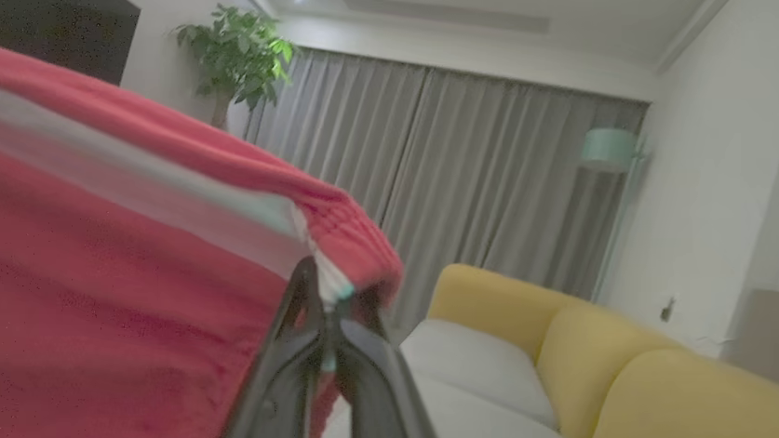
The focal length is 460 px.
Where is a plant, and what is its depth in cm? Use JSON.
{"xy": [243, 52], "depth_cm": 307.8}
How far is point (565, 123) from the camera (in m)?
3.32
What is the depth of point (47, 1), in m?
2.15
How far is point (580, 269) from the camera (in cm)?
320.8
